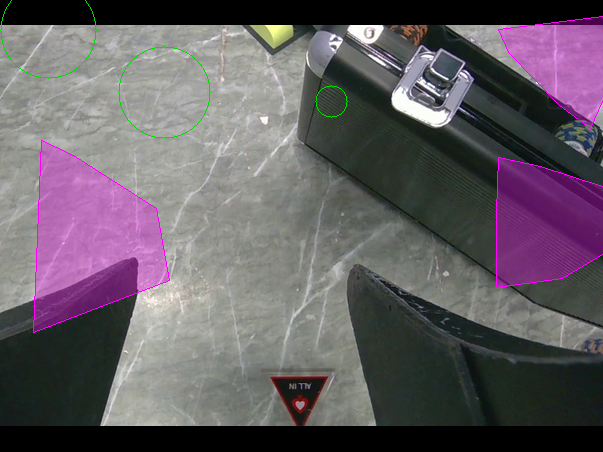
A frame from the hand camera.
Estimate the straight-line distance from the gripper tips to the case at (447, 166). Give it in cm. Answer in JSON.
{"estimate_cm": 12.0}
